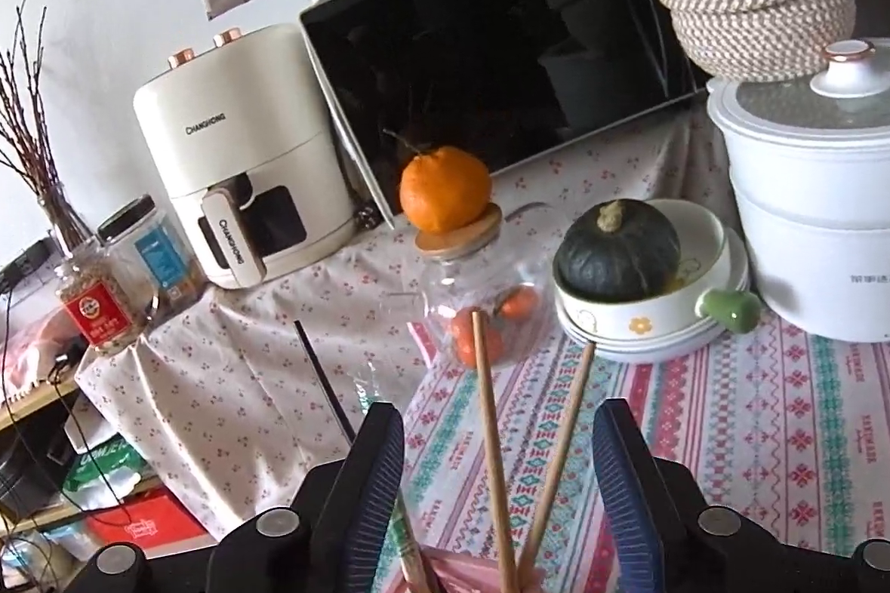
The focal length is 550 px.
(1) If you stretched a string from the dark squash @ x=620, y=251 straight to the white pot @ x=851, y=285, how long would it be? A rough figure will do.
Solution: 18 centimeters.
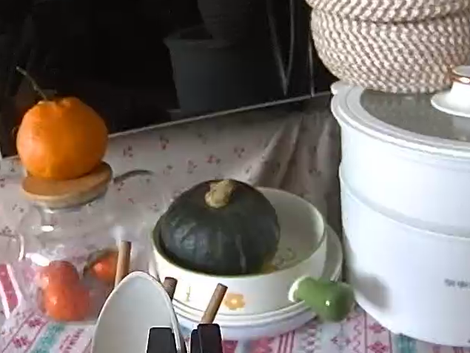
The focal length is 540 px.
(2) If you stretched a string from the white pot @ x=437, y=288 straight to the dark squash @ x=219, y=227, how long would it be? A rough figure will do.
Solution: 18 centimeters.
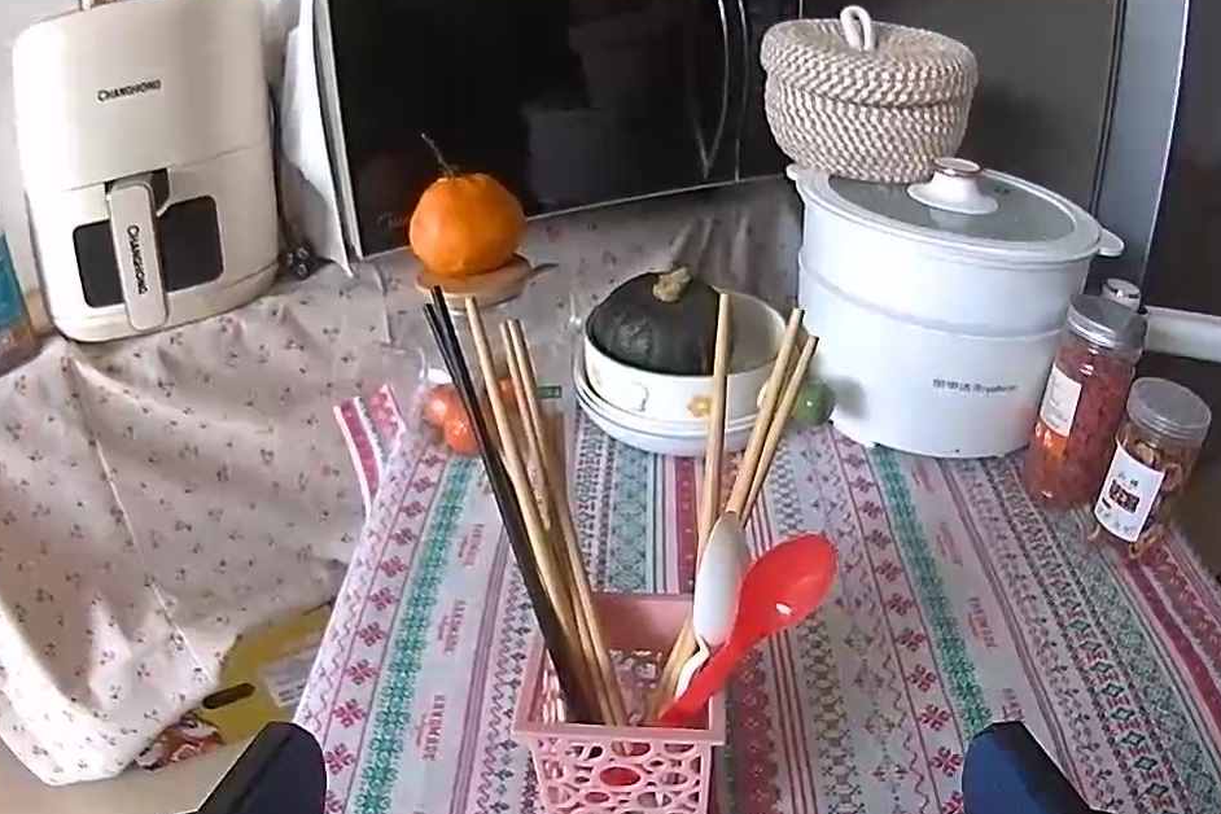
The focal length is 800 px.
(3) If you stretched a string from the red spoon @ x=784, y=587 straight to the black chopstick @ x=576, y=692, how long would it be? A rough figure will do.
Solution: 10 centimeters.
